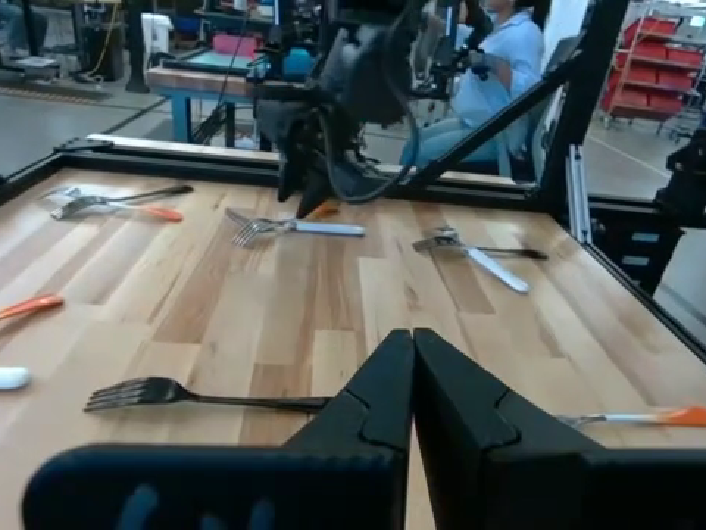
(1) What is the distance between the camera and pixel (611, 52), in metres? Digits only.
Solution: 0.634
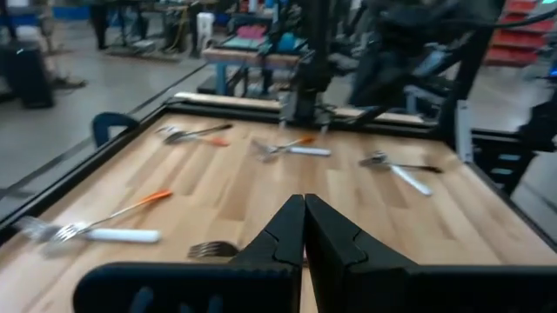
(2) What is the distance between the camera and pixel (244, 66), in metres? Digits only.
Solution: 1.722
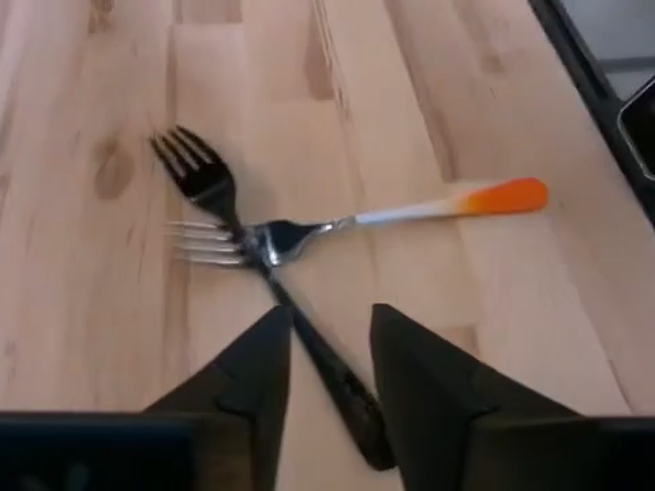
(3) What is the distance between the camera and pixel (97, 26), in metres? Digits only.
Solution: 0.243
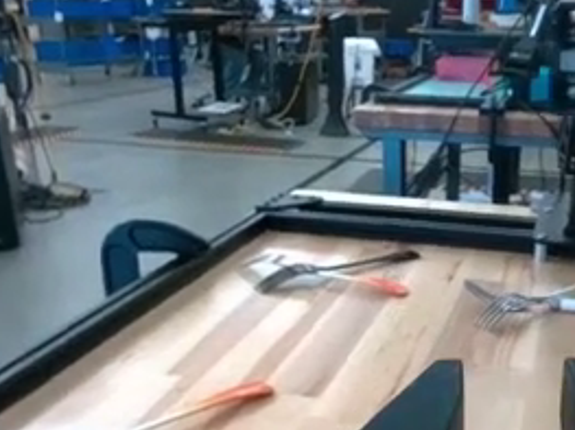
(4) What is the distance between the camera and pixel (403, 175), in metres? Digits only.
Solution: 1.877
